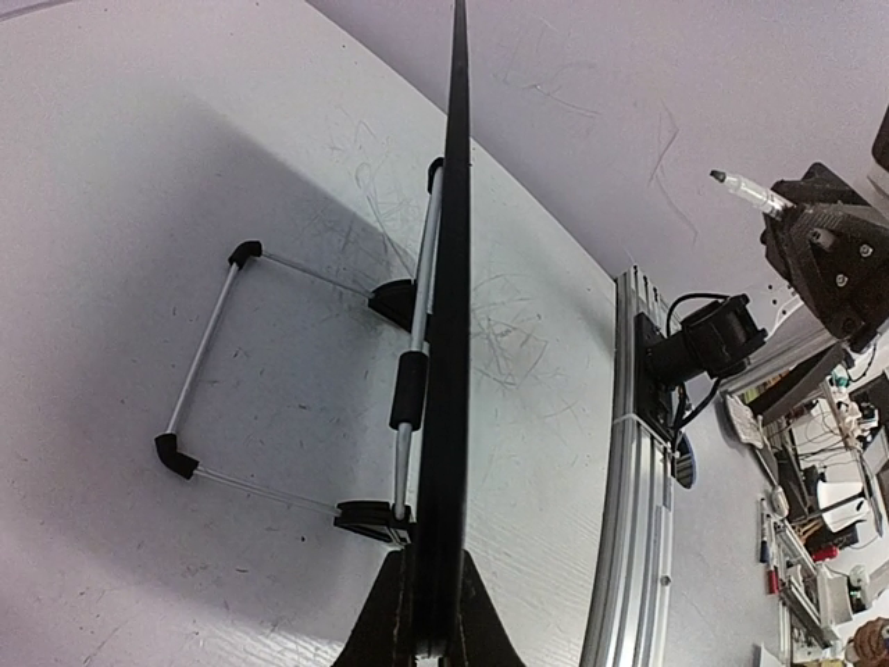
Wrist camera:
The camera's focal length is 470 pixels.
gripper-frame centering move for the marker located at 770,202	right by 14 centimeters and up by 7 centimeters
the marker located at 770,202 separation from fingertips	18 centimeters
